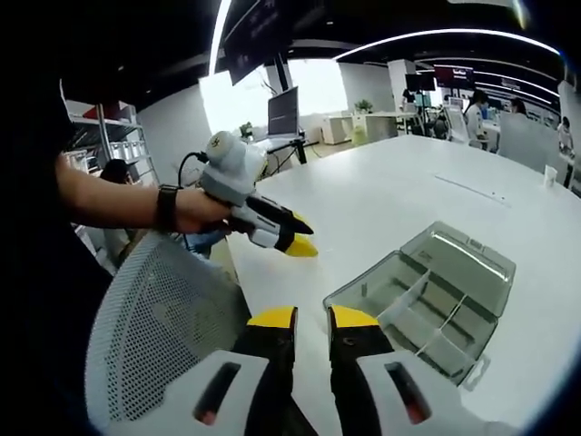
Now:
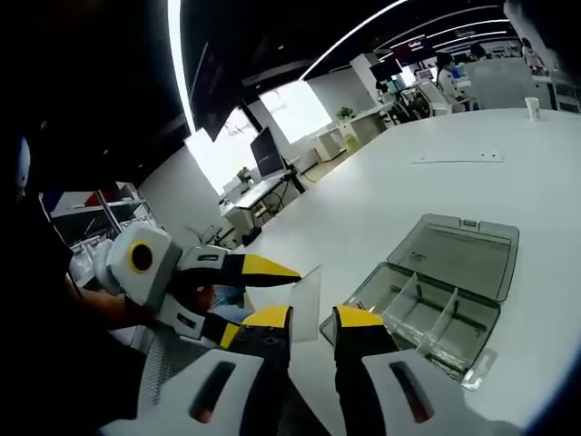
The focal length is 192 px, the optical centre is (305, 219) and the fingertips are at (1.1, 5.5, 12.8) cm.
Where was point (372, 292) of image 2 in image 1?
[379, 277]
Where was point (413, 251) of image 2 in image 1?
[423, 250]
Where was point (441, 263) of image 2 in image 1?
[447, 269]
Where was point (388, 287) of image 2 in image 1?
[390, 278]
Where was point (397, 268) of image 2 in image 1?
[408, 260]
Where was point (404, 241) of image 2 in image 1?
[416, 238]
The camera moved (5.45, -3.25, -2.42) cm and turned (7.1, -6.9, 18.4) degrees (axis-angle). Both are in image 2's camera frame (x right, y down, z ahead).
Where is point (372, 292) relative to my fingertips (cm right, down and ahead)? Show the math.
Match in image 1: (379, 277)
Lens distortion: small
Without the rotation = (379, 277) rotated by (-7.1, 6.9, -18.4) degrees = (431, 275)
Shift in x = 431 − 372 = 59 px
Pixels from centre = 431 − 305 = 126 px
Depth = (focal length × move right − pixels from centre × move ahead) ÷ shift = (192 × 5.45 − 126 × (-2.42)) ÷ 59 = (1046.4 − (-304.92)) ÷ 59 = 1351.32 ÷ 59 = 22.9 cm
Right of the camera ≈ 8.8 cm
Down from the camera ≈ 9.5 cm
Offset = (right, down, depth) − fingertips = (8.8, 9.5, 22.9) − (1.1, 5.5, 12.8) = (7.7, 4.0, 10.1) cm
Between the fingers? no
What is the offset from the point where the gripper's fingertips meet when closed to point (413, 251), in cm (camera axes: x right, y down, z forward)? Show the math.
Match in image 1: (423, 250)
Lens distortion: too large to triangulate
Depth ≈ 23.1 cm
Right of the camera ≈ 14.8 cm
Down from the camera ≈ 4.3 cm
Offset = (right, down, depth) − fingertips = (14.8, 4.3, 23.1) − (1.1, 5.5, 12.8) = (13.7, -1.2, 10.3) cm
Between the fingers? no
